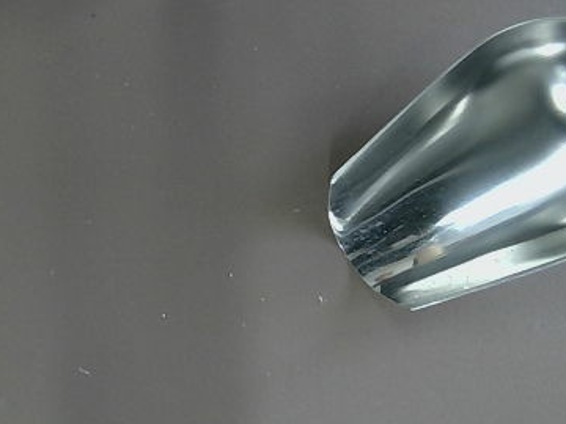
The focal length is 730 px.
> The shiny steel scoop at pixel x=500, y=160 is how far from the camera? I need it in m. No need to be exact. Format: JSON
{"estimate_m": 0.31}
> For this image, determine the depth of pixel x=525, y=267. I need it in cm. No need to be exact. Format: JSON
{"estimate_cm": 31}
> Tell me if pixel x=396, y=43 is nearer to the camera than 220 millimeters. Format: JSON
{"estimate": false}
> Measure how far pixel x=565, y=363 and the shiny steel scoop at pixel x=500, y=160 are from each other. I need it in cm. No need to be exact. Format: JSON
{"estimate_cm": 11}
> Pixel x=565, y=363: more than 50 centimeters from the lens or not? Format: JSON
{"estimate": false}
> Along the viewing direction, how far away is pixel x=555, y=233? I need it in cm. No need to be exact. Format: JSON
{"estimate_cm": 31}
